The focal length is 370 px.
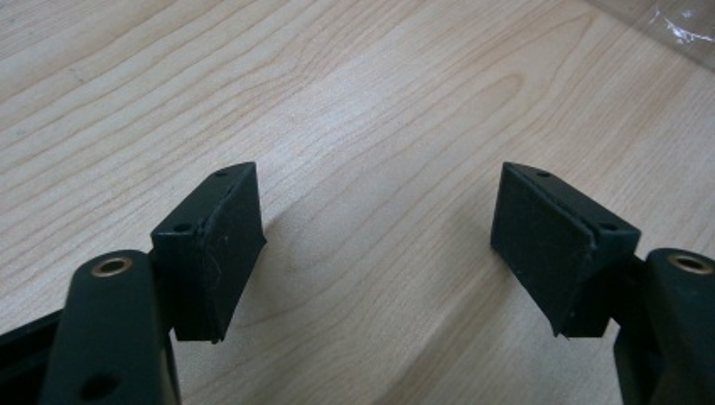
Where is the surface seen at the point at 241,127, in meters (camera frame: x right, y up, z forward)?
(-0.038, 0.025, 0.120)

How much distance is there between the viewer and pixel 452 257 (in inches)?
4.05

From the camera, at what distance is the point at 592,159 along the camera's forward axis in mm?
117

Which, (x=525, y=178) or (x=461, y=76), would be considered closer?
(x=525, y=178)

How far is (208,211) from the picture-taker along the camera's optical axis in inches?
2.80

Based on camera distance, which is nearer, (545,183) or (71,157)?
(545,183)

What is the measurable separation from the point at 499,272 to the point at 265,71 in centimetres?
10.2

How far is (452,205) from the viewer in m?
0.110

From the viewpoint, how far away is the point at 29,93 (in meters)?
0.124

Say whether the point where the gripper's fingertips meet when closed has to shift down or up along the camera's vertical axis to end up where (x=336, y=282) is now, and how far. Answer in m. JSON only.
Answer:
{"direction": "down", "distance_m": 0.026}

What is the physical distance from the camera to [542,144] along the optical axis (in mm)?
119

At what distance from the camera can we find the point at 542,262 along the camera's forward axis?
0.235 feet

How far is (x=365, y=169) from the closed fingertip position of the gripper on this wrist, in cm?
0.9

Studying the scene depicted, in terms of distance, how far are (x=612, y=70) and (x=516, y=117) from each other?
4.6 cm

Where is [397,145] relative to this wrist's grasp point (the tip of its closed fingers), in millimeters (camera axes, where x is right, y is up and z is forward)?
(8, 14, 10)

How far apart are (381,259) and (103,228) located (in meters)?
0.080

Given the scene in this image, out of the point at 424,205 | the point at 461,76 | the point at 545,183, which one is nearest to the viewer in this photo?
the point at 545,183

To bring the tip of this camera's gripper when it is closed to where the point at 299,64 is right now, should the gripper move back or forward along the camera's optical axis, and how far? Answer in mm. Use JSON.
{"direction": "forward", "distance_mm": 24}

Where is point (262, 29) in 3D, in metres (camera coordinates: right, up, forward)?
(-0.036, 0.066, 0.139)

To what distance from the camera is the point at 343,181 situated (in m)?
0.112

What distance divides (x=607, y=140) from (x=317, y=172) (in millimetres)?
96

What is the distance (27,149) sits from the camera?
115mm

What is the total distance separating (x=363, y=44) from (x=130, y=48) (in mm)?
86

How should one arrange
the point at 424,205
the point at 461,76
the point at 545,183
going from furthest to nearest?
the point at 461,76, the point at 424,205, the point at 545,183

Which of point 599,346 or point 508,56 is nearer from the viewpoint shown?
point 599,346

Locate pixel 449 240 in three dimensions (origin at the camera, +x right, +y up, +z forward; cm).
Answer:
(2.6, -1.1, 10.5)

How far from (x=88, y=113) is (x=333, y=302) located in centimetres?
10.3
